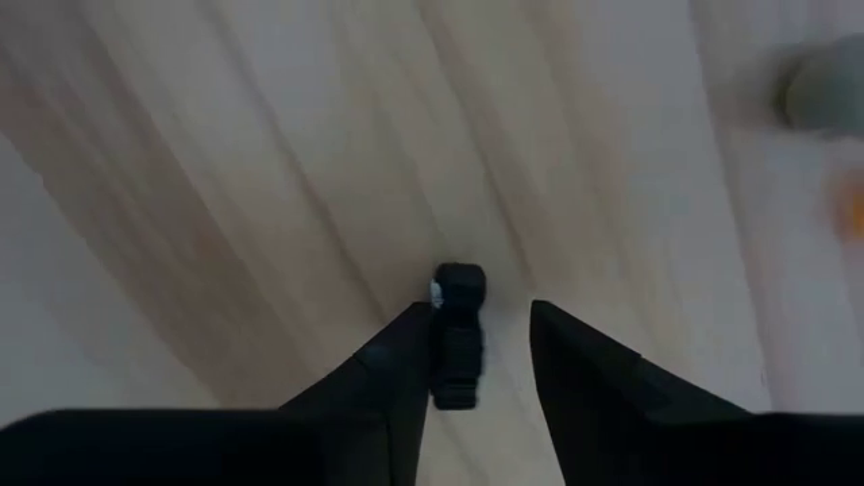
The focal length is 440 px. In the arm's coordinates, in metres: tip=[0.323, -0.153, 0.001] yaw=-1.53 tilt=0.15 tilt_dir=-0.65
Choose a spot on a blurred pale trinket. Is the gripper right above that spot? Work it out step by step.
Blurred pale trinket: pixel (817, 87)
Going straight down, the gripper lands at: (477, 320)
Error right in the picture: about 0.078 m
Error up in the picture: about 0.056 m
Picture right, in the arm's axes = (cos(yaw), sin(yaw)) = (cos(-1.53), sin(-1.53)) = (0.041, -0.999)
Picture up, in the arm's axes = (-sin(yaw), cos(yaw)) = (0.999, 0.041)
Move = error right * picture right + error up * picture up = 0.078 * (0.041, -0.999) + 0.056 * (0.999, 0.041) = (0.059, -0.076) m
Target = tip + move = (0.323, -0.153) + (0.059, -0.076) = (0.382, -0.229) m
Length of the move = sqrt(0.059^2 + (-0.076)^2) = 0.096 m
Lined up (within 0.02 m)? 0.096 >= 0.02, so no
